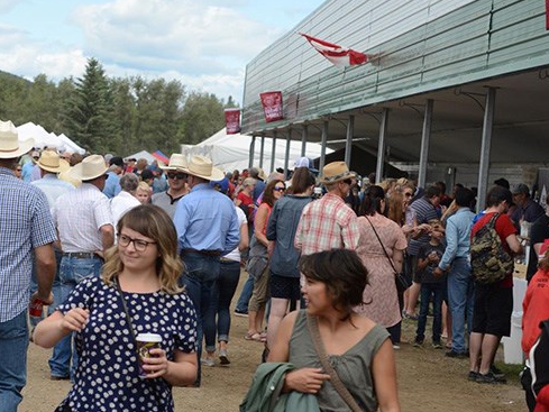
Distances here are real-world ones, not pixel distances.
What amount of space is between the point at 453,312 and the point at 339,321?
30.3 ft

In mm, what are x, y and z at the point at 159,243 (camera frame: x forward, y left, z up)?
(5110, 488, -158)

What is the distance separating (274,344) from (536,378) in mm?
1215

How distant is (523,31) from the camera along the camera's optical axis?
15166mm

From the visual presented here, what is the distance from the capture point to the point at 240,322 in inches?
653

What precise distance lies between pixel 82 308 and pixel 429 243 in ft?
33.1

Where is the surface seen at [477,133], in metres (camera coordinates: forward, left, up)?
(28.08, -4.68, 1.68)

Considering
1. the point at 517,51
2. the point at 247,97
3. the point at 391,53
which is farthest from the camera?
the point at 247,97

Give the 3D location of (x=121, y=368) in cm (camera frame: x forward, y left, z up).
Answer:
(493, 63, -67)

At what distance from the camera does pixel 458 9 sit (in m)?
18.7

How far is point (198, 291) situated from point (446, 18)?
927 centimetres

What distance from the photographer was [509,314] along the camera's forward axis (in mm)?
12640

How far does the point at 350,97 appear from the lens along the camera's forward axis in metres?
26.8

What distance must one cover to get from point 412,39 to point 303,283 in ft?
55.9

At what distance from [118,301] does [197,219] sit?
6408 millimetres

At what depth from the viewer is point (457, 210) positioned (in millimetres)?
14133

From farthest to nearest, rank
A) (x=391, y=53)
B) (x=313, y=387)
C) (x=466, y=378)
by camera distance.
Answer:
(x=391, y=53) > (x=466, y=378) > (x=313, y=387)

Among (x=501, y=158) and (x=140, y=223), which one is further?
(x=501, y=158)

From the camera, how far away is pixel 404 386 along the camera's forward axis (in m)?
12.2

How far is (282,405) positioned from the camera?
490 centimetres

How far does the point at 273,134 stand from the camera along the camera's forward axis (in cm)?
4321

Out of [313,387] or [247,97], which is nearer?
[313,387]

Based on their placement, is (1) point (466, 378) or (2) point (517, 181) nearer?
(1) point (466, 378)
